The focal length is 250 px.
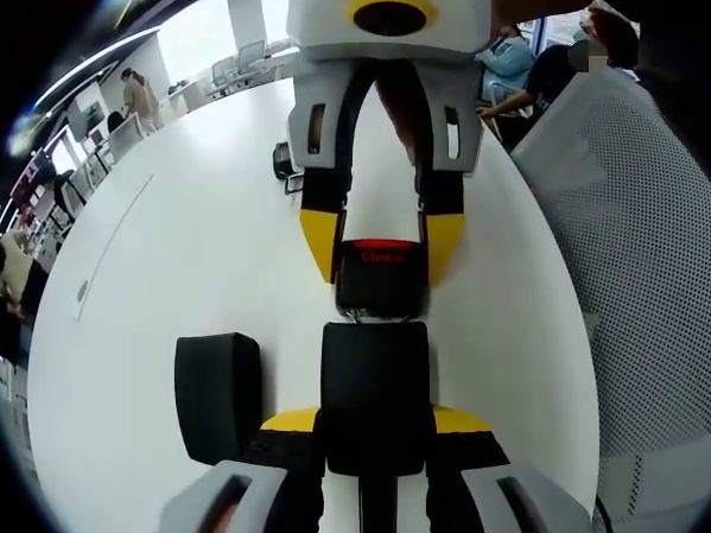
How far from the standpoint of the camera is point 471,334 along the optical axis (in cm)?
14.1

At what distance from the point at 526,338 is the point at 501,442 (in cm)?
7.0

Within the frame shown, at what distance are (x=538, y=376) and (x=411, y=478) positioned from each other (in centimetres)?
10.2

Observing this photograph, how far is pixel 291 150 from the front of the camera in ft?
0.408

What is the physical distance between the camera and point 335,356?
107 millimetres

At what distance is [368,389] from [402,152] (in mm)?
234

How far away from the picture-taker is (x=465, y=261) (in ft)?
0.556

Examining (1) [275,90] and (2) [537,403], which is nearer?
(2) [537,403]

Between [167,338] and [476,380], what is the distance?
22.2 centimetres

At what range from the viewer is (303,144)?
0.400 feet

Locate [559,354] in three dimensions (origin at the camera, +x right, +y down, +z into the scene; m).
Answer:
(0.141, 0.058, 0.124)

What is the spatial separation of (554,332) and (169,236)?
1.173ft

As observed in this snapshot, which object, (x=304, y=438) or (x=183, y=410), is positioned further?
(x=183, y=410)

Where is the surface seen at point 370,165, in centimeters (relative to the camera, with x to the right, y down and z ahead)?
(1.4, -10.0, 23.6)

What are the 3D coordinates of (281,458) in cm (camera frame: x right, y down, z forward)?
(-2.5, 5.9, 6.0)

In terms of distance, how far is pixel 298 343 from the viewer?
14.6cm

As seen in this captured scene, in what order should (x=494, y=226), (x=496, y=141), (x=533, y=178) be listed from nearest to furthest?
(x=494, y=226) → (x=533, y=178) → (x=496, y=141)

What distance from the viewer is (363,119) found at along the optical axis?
303 millimetres

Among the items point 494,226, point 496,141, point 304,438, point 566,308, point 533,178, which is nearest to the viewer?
point 304,438

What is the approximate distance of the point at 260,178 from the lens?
0.243 m

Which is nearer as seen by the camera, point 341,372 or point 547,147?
point 341,372

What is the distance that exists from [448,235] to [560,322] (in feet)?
0.370

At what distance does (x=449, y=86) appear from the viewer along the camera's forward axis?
3.86 inches
